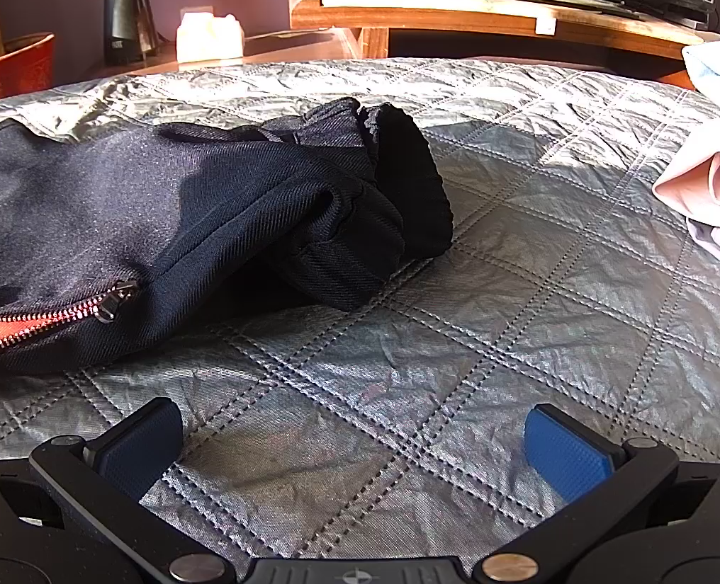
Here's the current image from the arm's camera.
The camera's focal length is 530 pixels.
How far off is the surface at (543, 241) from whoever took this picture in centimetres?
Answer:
23.2 cm from the camera.
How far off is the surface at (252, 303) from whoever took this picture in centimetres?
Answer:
18.5 cm from the camera.
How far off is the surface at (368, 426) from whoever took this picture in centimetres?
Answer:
15.3 cm from the camera.
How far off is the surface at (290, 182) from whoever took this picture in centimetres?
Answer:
15.4 cm from the camera.
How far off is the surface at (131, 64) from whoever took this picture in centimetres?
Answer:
95.5 cm from the camera.
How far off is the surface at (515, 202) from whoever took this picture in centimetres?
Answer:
25.8 cm from the camera.
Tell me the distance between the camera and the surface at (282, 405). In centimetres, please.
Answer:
Roughly 15.9 cm from the viewpoint.
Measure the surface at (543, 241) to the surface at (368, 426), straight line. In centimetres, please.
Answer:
That's roughly 12.9 cm.
